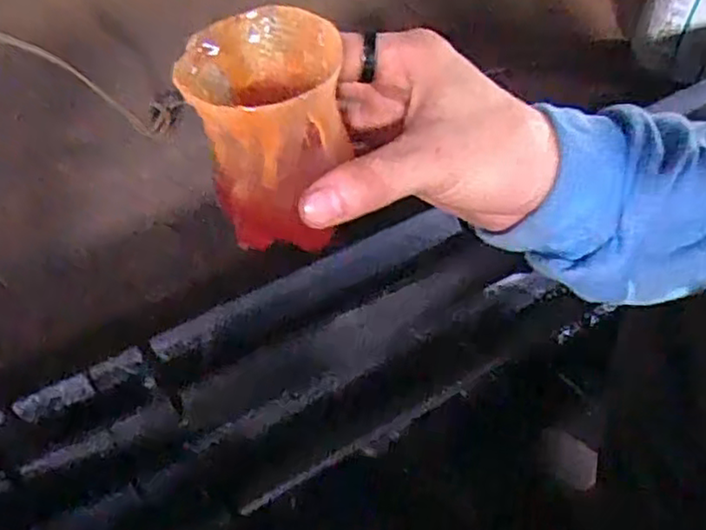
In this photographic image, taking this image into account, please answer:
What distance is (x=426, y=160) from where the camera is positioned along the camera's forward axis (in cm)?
25.8

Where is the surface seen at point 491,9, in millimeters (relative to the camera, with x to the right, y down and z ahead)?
(289, -535, 1424)

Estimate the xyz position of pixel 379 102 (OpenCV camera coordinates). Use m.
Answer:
(0.012, -0.074, 0.310)

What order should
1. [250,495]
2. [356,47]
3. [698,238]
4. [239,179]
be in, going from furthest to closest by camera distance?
[250,495]
[698,238]
[356,47]
[239,179]

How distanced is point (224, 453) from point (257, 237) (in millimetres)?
255

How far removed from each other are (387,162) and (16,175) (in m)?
0.908

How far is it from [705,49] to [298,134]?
1.202 meters

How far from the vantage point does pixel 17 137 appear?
3.264 ft

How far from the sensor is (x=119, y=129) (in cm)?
106.2

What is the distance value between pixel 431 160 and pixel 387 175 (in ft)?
0.060

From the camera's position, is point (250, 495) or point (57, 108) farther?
point (57, 108)

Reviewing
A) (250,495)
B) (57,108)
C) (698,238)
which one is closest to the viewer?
(698,238)

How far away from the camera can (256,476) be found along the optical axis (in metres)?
0.482

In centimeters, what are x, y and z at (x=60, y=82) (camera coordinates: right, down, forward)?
(-43.1, -26.9, 99.8)

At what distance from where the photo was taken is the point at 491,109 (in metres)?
0.273

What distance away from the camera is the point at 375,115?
1.023 feet

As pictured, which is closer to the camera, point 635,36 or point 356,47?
point 356,47

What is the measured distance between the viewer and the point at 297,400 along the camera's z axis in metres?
0.504

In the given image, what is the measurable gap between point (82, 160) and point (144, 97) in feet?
0.732

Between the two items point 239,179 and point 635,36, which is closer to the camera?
point 239,179

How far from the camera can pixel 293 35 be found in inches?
10.11

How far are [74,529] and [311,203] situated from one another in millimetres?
317

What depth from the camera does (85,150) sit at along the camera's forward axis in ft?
3.434
